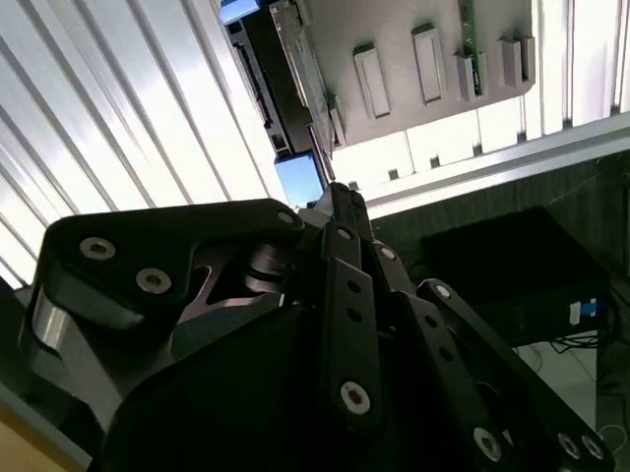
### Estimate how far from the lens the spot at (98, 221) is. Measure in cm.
8.0 centimetres

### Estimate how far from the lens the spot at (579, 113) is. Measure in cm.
33.7 centimetres

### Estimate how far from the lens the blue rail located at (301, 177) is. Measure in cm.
20.3 centimetres

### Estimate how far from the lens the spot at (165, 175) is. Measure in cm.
37.7 centimetres

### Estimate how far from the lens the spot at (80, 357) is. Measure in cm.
7.2 centimetres

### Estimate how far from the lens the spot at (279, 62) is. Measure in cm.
17.6 centimetres

